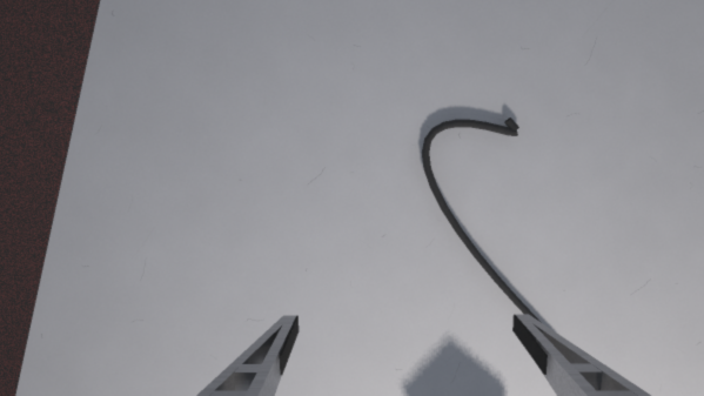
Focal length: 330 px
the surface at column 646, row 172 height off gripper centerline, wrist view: up: 4.0 centimetres
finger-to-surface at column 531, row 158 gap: 15.0 centimetres
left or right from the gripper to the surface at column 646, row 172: right
